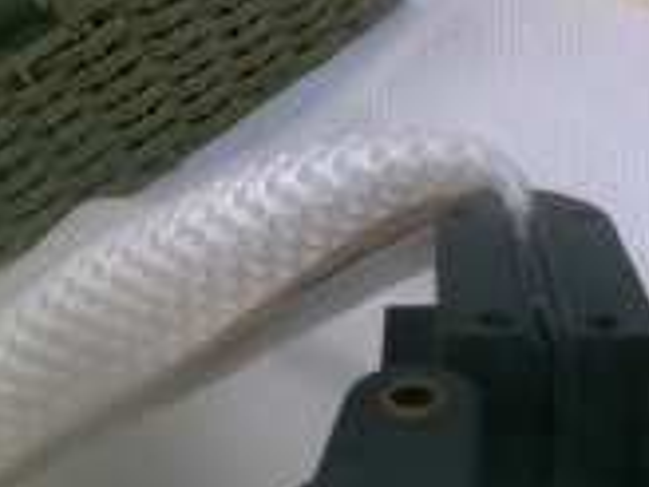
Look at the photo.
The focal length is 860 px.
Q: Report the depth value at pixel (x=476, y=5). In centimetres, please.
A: 36.5 cm
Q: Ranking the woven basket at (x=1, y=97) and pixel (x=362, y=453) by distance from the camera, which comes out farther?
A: The woven basket at (x=1, y=97)
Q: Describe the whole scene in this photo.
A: A dark gripper at the lower right holds the end of a white, mesh-textured item that stretches toward the left edge. Beneath it is a white surface with a fine dotted texture. A dark woven object, which looks like a basket, fills the upper left corner.
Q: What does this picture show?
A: It shows a dark gripper pinching a white mesh-textured item above a white surface, with a dark woven object nearby.
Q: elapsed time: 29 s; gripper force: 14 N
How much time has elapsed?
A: The elapsed time is 29 s.
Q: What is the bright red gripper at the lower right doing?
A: The gripper is dark grey or black, not red, and it is holding the end of a white mesh item.
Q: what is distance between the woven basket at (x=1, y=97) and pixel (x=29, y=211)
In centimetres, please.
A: 4.4 cm
